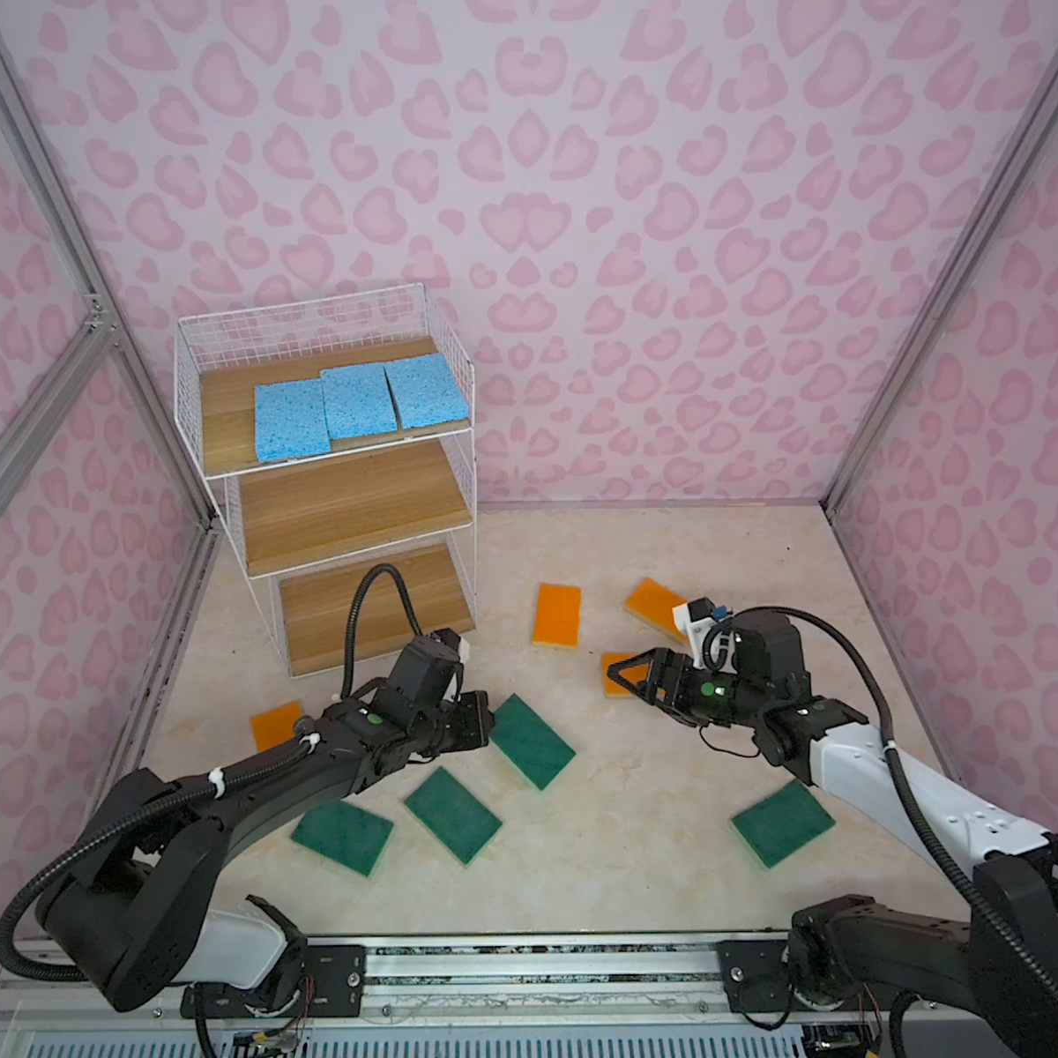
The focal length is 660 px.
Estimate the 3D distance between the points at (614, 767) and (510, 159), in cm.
81.1
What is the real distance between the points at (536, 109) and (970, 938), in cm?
91.6
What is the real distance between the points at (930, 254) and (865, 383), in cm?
21.0
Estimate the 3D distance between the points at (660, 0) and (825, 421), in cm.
67.7
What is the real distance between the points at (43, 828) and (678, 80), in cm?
120.2
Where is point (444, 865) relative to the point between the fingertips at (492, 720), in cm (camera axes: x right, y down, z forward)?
-6.1, 17.4, -3.8
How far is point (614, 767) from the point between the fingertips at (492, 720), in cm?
19.0
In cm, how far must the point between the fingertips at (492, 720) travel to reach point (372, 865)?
23.1
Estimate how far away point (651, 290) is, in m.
0.96
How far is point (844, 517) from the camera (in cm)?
124.5
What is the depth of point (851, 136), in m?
0.81
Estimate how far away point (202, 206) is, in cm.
86.2
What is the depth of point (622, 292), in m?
0.96
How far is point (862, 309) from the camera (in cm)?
97.8
